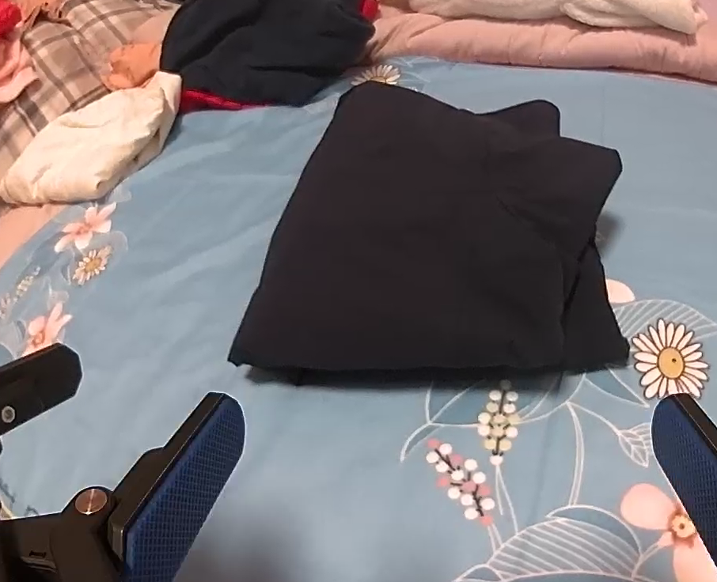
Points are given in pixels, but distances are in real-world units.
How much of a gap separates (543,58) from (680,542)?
0.609 metres

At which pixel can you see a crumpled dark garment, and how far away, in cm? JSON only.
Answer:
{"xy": [272, 31], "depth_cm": 61.5}

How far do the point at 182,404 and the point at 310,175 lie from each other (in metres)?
0.209

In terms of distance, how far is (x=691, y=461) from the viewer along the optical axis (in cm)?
8.0

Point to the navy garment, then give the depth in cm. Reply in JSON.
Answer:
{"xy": [430, 252], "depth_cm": 32.2}

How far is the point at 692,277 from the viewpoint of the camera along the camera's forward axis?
0.949 feet

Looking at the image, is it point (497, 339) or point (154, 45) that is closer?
point (497, 339)

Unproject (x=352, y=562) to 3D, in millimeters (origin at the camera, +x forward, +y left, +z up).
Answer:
(227, 9, -141)

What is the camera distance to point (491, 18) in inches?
23.88

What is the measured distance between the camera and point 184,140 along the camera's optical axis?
655 millimetres

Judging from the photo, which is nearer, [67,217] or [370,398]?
[370,398]

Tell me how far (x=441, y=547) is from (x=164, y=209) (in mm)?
463

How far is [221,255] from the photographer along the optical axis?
1.447 feet

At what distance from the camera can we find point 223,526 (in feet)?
0.840

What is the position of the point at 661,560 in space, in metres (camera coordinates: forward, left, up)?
(0.179, -0.140, -0.138)

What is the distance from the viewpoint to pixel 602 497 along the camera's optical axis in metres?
0.213

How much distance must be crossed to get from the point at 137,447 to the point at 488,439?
0.786ft

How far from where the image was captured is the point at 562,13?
1.799 feet

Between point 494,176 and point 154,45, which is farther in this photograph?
point 154,45
